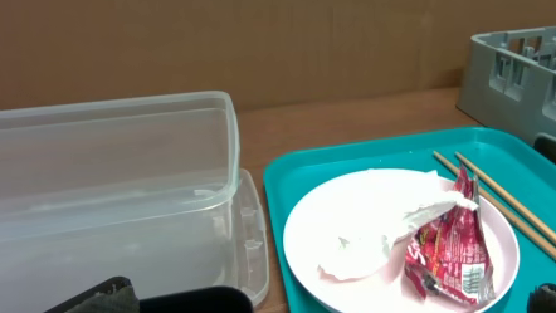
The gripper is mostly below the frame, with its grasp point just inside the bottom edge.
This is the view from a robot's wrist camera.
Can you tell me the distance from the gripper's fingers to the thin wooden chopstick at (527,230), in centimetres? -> Distance from the claw tips to the thin wooden chopstick at (527,230) is estimated at 31 cm.
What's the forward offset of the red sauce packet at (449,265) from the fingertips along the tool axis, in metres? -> Measured along the approach axis, the fingertips are short of the red sauce packet at (449,265) by 0.16 m.
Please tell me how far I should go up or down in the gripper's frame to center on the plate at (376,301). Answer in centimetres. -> The gripper's vertical error to the plate at (376,301), expressed in its own frame, is 15 cm down.
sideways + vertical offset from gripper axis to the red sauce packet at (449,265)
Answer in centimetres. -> Aligning the claw with the red sauce packet at (449,265) in the gripper's own frame takes 8 cm right and 13 cm down.
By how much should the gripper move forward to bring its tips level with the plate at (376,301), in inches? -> To be level with the plate at (376,301), the gripper must still advance 6 in.
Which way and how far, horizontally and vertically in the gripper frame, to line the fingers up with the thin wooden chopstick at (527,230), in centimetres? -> To center the thin wooden chopstick at (527,230) on the tool axis, the gripper moves 17 cm right and 14 cm down.
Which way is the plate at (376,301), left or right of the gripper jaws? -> The lateral correction needed for the plate at (376,301) is to the right.
